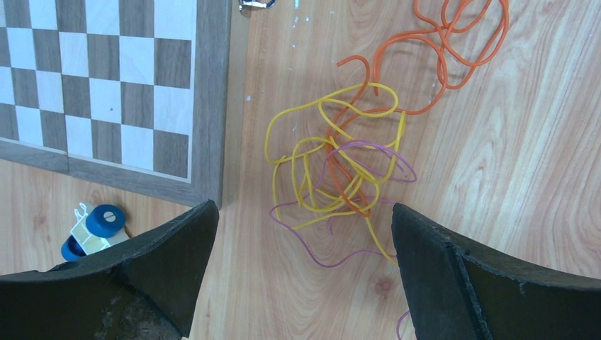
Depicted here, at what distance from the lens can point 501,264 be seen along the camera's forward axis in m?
0.079

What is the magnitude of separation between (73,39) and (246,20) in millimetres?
134

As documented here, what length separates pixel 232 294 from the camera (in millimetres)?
256

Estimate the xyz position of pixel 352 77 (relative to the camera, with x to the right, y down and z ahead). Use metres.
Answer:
(0.029, -0.060, 0.192)

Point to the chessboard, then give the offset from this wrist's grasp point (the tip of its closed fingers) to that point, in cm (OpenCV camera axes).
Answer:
(106, 85), offset (-14.5, -8.2, 7.3)

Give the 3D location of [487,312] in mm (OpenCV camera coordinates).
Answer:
(43, 33, 72)

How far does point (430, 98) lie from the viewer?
180 mm

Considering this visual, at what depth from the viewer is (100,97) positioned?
226mm

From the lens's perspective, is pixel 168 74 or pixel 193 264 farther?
pixel 168 74

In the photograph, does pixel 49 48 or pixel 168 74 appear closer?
pixel 168 74

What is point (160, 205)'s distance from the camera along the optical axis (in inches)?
10.29

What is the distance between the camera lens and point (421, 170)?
189 mm

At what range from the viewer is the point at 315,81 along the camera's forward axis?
7.85 inches

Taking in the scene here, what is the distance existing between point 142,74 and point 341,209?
0.166m

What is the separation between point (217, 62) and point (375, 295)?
0.619ft

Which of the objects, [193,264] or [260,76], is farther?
[260,76]

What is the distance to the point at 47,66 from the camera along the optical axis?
0.237 metres

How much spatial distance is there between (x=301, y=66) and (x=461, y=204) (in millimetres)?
132

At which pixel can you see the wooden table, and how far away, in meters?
[497,177], 0.177 meters
